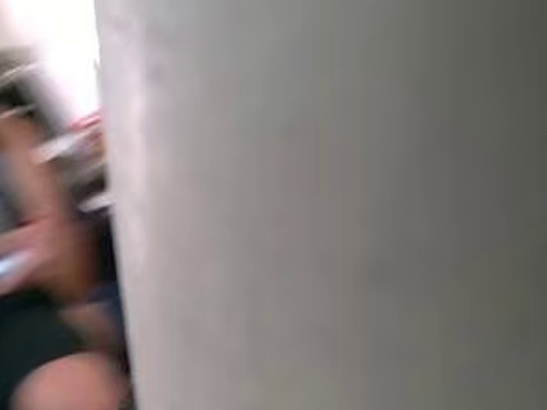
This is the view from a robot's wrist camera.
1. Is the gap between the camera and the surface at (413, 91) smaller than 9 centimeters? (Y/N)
Y.
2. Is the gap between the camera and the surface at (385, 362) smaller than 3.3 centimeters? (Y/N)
N.
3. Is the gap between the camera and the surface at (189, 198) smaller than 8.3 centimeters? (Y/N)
Y.
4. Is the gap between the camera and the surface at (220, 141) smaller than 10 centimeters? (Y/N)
Y.
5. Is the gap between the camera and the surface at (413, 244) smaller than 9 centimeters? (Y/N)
Y.
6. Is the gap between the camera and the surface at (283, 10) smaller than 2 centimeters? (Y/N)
N.
